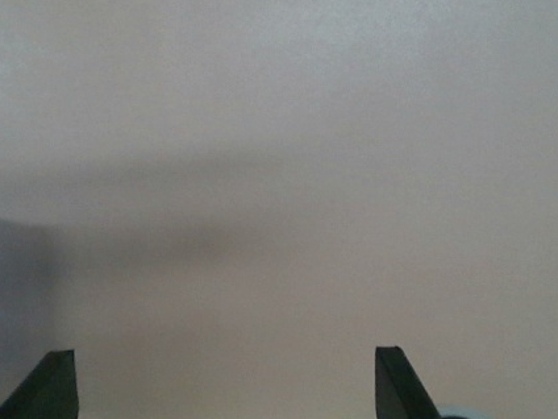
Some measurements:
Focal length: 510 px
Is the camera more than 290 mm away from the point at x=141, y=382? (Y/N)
Y

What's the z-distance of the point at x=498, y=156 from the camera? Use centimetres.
60.2 cm

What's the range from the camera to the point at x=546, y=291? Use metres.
0.646 m

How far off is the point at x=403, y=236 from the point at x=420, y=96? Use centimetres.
16.9 cm

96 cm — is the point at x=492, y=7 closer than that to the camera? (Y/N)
Y

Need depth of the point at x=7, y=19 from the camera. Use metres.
0.566 m

